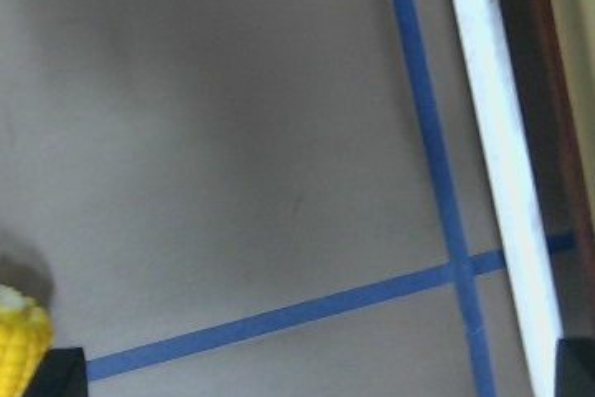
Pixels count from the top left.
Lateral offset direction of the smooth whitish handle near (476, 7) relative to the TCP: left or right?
Right, that's it.
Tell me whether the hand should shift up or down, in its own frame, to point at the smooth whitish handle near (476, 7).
The gripper should go up.
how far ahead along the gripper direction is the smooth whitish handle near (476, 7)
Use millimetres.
Around 94 mm to go.
